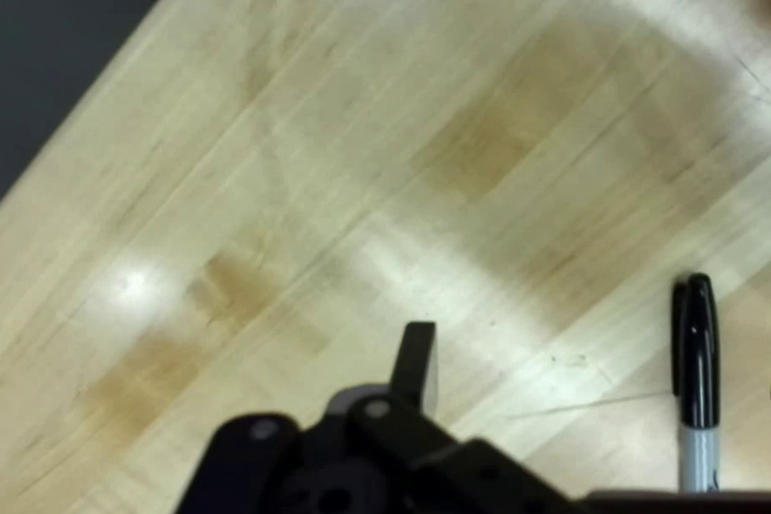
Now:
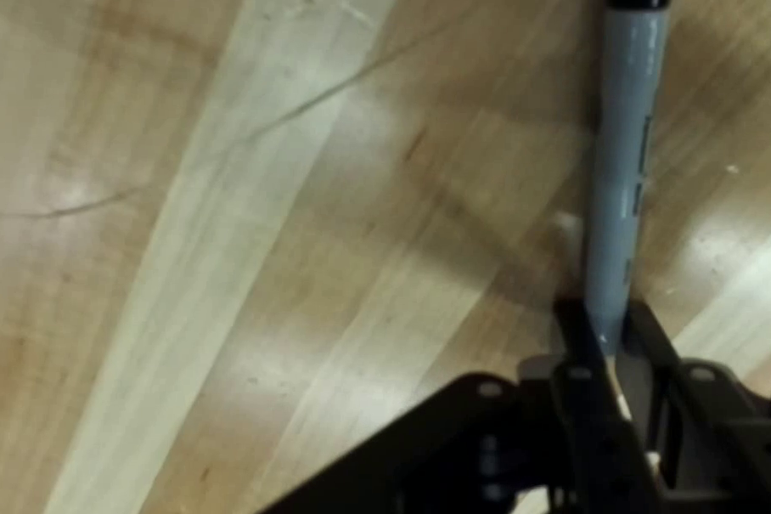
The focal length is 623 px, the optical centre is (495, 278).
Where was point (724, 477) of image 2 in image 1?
on the gripper
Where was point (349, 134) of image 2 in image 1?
[576, 433]
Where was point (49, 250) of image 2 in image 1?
hidden
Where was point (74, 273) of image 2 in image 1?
hidden
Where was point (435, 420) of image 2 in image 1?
on the gripper
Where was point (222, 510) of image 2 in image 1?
out of view
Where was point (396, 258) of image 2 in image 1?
out of view
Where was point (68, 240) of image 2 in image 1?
hidden
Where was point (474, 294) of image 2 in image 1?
out of view
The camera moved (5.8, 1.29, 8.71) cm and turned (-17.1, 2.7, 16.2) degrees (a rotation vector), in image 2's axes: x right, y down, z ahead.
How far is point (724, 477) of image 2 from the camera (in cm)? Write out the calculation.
Match in image 1: it moves with the camera, so can't triangulate
Depth by eye ≈ 9.9 cm
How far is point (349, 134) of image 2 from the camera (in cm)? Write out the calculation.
Match in image 1: (576, 433)
Lens distortion: small
Corrected for the turn = (576, 433) rotated by (17.1, -2.7, -16.2) degrees = (558, 222)
Disparity in x = 558 − 349 = 209 px
Pixels from centre = 558 − 495 = 63 px
Depth = (focal length × move right − pixels from centre × move ahead) ÷ disparity = (623 × 5.8 − 63 × 8.71) ÷ 209 = (3613.4 − 548.73) ÷ 209 = 3064.67 ÷ 209 = 14.7 cm
